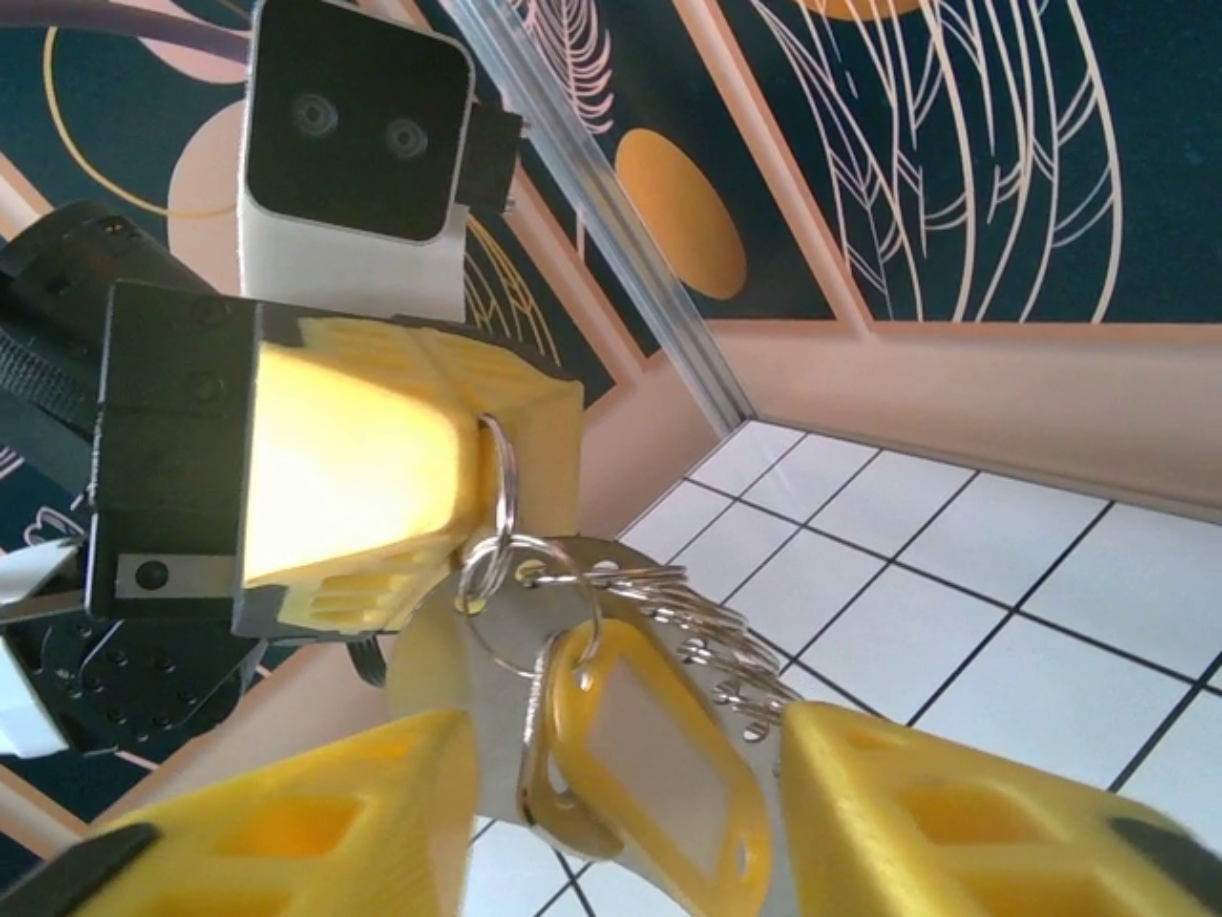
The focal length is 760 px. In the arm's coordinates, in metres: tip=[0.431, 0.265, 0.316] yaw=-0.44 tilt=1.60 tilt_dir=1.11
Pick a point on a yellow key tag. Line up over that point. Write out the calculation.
Yellow key tag: pixel (638, 749)
Spot straight below the gripper: (627, 744)
Error right in the image: about 0.003 m
Error up in the image: about -0.003 m
Image right, in the arm's axes = (cos(yaw), sin(yaw)) = (cos(-0.44), sin(-0.44)) = (0.905, -0.426)
Image up, in the arm's axes = (-sin(yaw), cos(yaw)) = (0.426, 0.905)
Move = error right * image right + error up * image up = 0.003 * (0.905, -0.426) + (-0.003) * (0.426, 0.905) = (0.001, -0.004) m
Target = tip + move = (0.431, 0.265) + (0.001, -0.004) = (0.432, 0.261) m
Distance to move = sqrt(0.001^2 + (-0.004)^2) = 0.004 m
Lined up before the move (within 0.02 m)? 0.004 < 0.02, so yes
